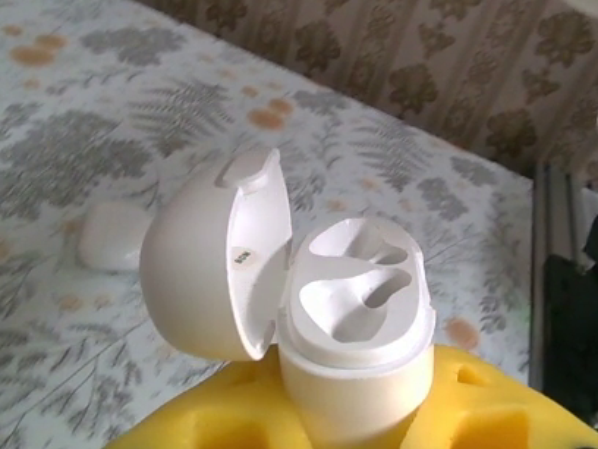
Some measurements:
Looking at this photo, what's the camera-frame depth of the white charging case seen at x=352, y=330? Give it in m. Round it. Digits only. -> 0.08
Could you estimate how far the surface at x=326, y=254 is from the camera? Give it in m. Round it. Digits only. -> 0.09
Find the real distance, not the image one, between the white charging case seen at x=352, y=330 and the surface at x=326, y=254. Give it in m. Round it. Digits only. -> 0.02
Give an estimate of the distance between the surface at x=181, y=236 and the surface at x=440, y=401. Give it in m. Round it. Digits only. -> 0.04
